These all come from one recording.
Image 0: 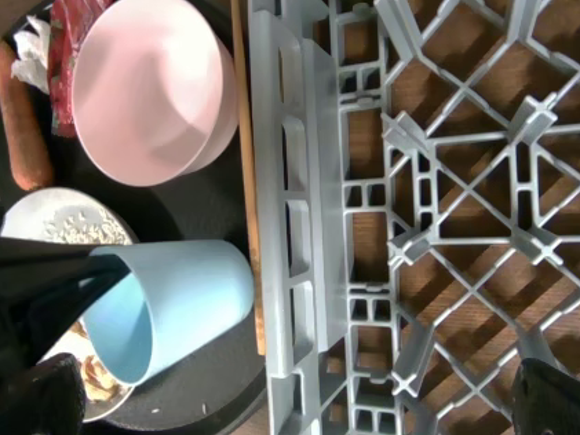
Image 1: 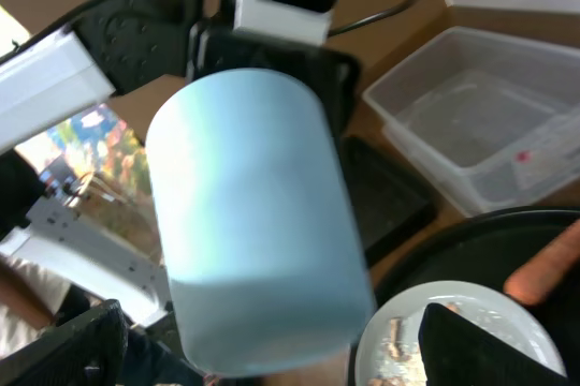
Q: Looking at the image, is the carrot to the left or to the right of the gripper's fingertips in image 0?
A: Left
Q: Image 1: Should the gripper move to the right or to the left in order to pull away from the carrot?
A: Left
